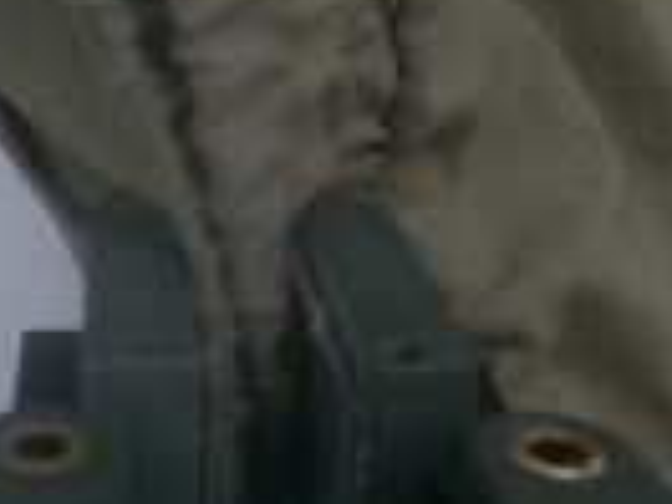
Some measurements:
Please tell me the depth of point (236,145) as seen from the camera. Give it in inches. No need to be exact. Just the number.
4
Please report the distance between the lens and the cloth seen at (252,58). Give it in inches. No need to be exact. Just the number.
4
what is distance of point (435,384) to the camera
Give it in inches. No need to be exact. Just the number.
3
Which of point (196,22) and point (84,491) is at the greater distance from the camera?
point (196,22)
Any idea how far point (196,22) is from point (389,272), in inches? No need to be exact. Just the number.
1
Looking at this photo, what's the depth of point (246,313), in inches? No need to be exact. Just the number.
4
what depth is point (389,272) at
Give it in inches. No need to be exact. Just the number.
4
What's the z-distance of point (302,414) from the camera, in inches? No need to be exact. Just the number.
4
